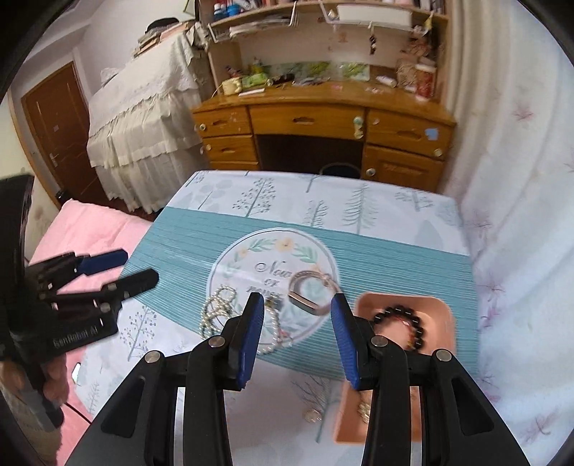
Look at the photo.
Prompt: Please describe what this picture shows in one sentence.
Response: Black robotic grippers are positioned over a table with a floral cloth, on which small accessories and a shallow container lie, with wooden furniture and pale curtains in the background.

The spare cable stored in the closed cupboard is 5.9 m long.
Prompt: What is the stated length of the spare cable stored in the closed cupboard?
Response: It is 5.9 m.

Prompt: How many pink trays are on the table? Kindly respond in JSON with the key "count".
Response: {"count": 1}

Prompt: From where the camera stands, is the spot at pixel (235,194) or the spot at pixel (179,314) closer?
Response: spot at pixel (179,314)

Prompt: Is the spot at (312,415) set back farther from the camera than the spot at pixel (132,336)?
Response: No.

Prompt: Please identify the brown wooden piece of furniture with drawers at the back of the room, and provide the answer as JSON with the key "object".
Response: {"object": "dresser"}

Prompt: Please tell me the depth of the shallow peach-pink rounded-rectangle tray at (441,315) as seen from the camera. (Unit: cm) A rough figure will do. Just the number.
Response: 23

Prompt: which is deeper the spot at pixel (219,152) or the spot at (219,312)
Response: spot at pixel (219,152)

